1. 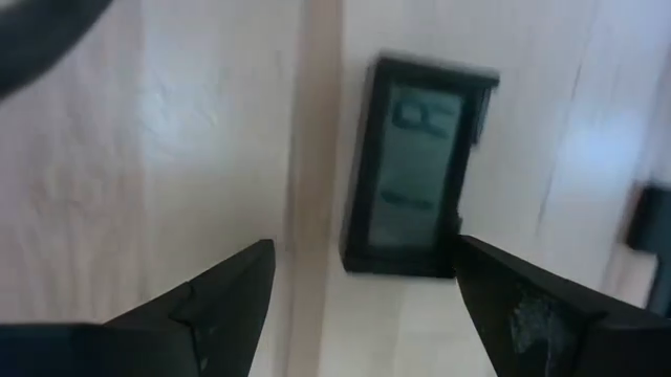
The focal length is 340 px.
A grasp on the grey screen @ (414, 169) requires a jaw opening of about 0.019m.
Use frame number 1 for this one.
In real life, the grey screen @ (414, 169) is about 0.044m long.
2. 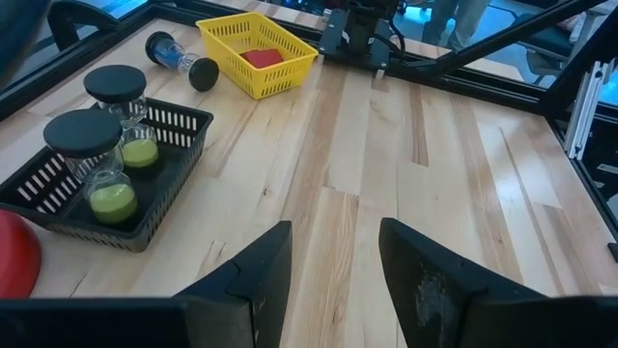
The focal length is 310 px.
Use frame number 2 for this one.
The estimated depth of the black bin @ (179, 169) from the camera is 0.292m.
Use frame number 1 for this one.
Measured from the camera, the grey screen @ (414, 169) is 0.097m away.
